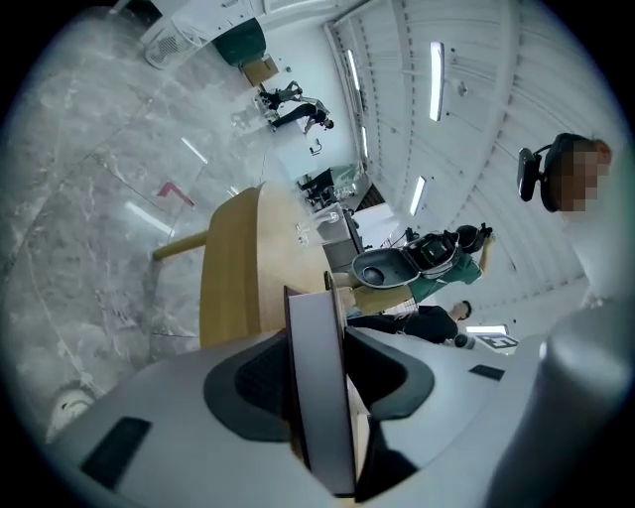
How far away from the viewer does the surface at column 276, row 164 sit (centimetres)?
Maybe 208.3 cm.
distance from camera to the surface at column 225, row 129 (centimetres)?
90.4 cm or so.
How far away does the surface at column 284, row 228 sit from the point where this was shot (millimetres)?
Around 237 mm.
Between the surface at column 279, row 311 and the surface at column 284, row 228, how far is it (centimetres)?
Roughly 13.6 cm in a straight line.
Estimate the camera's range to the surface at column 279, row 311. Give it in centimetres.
That's 14.5 cm.
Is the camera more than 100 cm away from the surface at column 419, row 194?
Yes
